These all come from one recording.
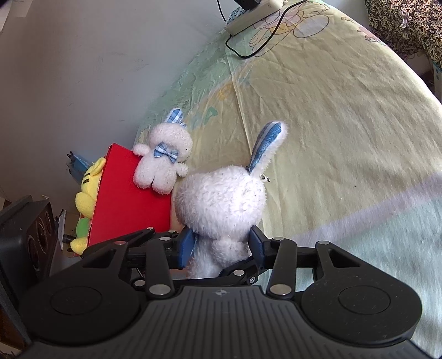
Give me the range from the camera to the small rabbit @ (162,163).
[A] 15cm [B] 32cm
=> [B]
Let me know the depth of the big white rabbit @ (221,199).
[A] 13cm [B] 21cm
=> [A]
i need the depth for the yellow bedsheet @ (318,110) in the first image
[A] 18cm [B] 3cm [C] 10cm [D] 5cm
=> [A]
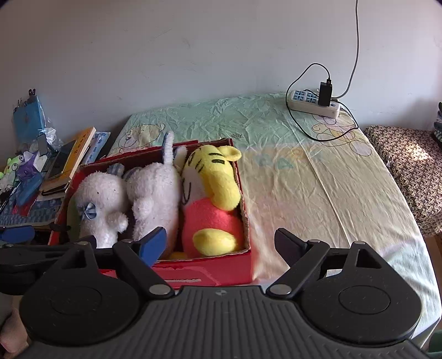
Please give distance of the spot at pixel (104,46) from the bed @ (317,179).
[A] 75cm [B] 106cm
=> [A]
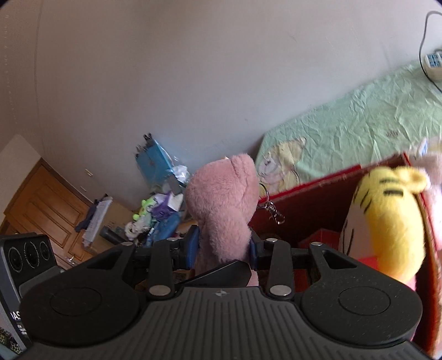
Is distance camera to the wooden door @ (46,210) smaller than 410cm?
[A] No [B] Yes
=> [B]
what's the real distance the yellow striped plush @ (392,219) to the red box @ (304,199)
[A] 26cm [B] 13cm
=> [B]
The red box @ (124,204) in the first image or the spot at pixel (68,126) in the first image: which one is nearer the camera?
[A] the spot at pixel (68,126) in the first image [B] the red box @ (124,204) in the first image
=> [B]
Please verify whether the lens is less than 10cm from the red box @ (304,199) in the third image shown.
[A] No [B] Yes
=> [A]
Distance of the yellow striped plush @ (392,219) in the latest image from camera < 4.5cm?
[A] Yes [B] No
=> [B]
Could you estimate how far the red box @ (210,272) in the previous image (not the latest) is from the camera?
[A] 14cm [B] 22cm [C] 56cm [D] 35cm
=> [B]
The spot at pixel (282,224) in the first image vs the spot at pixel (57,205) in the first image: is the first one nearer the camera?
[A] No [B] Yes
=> [B]
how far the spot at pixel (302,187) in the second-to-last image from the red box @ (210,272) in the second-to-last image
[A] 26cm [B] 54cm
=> [A]
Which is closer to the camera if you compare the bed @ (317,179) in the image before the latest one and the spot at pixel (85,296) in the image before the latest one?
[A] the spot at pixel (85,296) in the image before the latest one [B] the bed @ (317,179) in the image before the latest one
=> [A]
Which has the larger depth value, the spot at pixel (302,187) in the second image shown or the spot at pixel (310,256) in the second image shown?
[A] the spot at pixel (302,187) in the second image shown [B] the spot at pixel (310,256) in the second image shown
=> [A]
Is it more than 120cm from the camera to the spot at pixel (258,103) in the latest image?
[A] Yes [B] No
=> [B]
